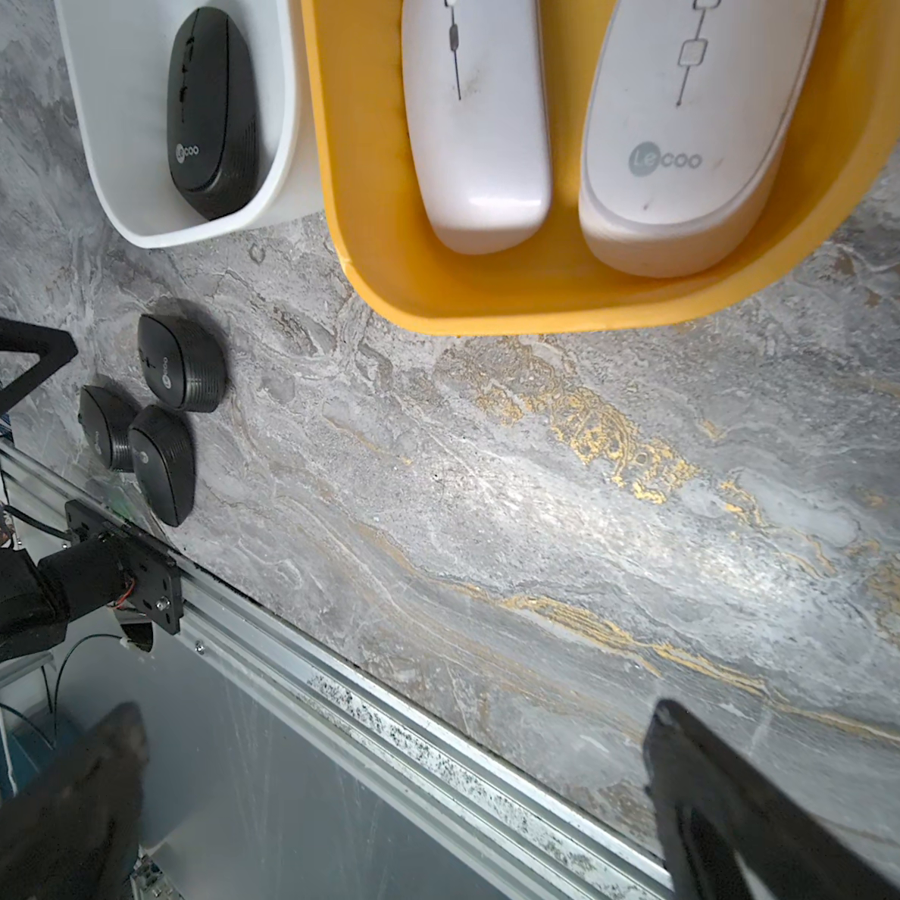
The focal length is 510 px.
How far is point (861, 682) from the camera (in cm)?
18.8
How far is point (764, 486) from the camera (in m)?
0.191
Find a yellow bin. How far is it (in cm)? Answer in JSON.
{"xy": [391, 271], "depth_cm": 19.4}
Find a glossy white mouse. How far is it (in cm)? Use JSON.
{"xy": [704, 63], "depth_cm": 14.4}
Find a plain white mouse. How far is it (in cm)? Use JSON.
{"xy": [472, 41], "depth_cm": 18.0}
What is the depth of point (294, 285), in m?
0.300
